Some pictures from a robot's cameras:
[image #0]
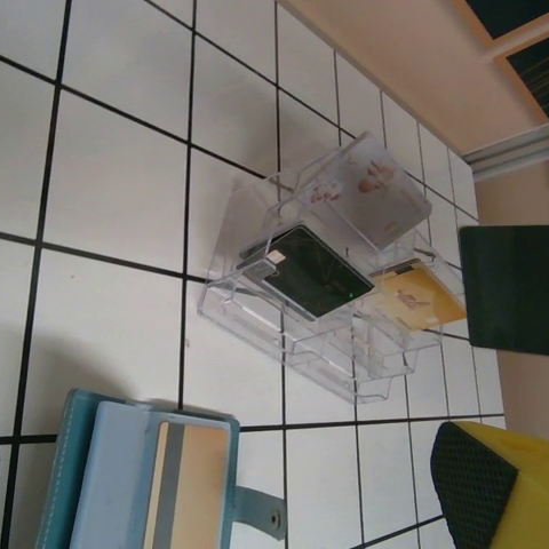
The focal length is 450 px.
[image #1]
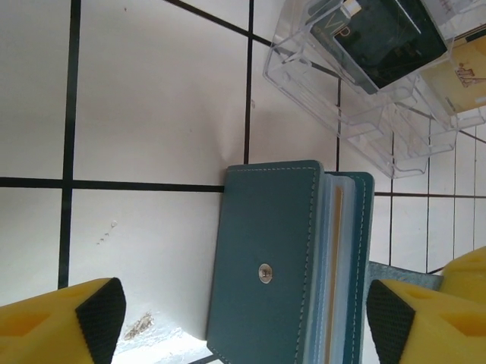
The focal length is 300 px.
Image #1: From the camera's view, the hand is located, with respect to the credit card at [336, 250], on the left.
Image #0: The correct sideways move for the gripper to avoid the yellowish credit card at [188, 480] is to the right.
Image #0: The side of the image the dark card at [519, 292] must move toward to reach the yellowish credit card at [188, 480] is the left.
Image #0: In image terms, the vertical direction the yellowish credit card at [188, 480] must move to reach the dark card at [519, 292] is up.
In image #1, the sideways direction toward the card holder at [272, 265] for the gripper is right.
